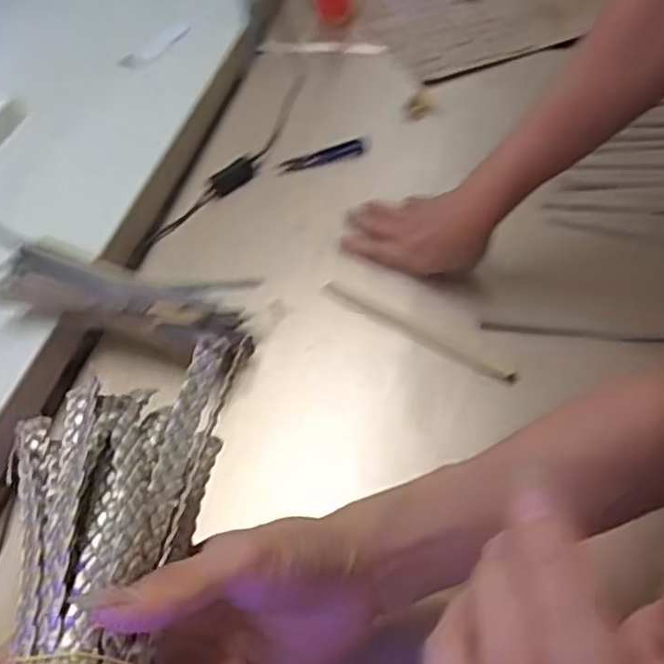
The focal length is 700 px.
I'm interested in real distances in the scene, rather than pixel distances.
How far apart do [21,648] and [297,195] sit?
57.4cm

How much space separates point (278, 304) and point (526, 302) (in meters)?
0.218

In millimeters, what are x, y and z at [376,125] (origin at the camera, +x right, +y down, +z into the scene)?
(50, -234, 792)

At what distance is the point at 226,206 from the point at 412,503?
486mm

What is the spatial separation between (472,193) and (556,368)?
159 mm

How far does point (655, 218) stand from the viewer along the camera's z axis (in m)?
0.654

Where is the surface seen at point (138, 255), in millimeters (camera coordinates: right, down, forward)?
(-198, -78, 714)

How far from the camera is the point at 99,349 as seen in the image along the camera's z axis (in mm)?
616

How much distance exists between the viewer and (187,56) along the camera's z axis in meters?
1.088

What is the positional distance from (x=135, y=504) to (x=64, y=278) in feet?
1.261

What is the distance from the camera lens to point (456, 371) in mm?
569

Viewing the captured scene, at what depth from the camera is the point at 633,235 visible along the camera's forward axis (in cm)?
64.6

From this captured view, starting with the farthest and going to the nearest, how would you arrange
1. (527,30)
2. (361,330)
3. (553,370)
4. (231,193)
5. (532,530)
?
1. (527,30)
2. (231,193)
3. (361,330)
4. (553,370)
5. (532,530)

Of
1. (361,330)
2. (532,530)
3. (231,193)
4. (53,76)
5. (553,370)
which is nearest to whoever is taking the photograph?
(532,530)

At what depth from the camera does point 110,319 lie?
1.949ft

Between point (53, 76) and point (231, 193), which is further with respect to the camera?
point (53, 76)

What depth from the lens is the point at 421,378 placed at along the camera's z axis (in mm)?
572

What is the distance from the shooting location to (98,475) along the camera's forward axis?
267 mm

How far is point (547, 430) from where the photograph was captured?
351 mm

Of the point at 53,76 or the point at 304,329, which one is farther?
the point at 53,76

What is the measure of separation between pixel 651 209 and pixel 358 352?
1.039ft

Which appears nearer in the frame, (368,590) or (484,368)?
(368,590)

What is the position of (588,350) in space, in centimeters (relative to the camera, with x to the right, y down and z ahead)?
(20.6, 1.5, 56.3)
